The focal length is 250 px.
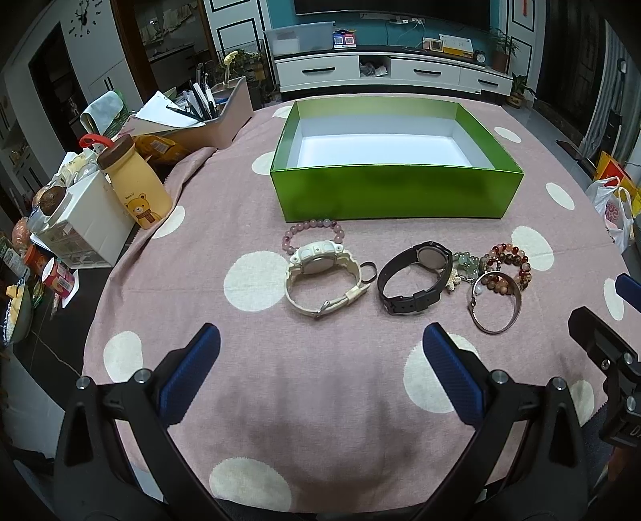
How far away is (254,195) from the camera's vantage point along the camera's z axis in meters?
0.319

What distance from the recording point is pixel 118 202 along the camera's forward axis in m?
0.284

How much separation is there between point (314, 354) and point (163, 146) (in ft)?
1.355

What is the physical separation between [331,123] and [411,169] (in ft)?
0.725

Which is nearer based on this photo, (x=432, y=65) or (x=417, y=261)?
(x=417, y=261)

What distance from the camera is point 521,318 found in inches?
7.01

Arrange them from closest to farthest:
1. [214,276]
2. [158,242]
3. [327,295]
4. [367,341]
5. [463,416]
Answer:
1. [463,416]
2. [367,341]
3. [327,295]
4. [214,276]
5. [158,242]

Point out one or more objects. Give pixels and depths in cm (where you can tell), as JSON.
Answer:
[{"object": "yellow bear bottle", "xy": [134, 182], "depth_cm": 25.8}, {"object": "white drawer box", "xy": [86, 225]}, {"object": "metal bangle", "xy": [495, 305]}, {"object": "TV cabinet", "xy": [393, 72], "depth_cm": 142.0}, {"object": "cream watch", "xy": [321, 273], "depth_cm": 23.8}, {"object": "pink bead bracelet", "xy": [315, 229]}]

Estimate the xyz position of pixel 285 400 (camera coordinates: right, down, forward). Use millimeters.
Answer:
(-28, 117, 171)

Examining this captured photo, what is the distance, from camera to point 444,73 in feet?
4.455

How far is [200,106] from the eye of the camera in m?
0.378

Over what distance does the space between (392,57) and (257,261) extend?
1894 millimetres

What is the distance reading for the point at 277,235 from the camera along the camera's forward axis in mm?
273

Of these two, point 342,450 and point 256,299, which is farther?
point 256,299

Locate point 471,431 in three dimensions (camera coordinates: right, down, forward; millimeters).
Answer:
(123, 144, 132)

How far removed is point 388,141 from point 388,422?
38.2 centimetres

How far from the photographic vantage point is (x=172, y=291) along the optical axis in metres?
0.242

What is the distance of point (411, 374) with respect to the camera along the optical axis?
172 mm
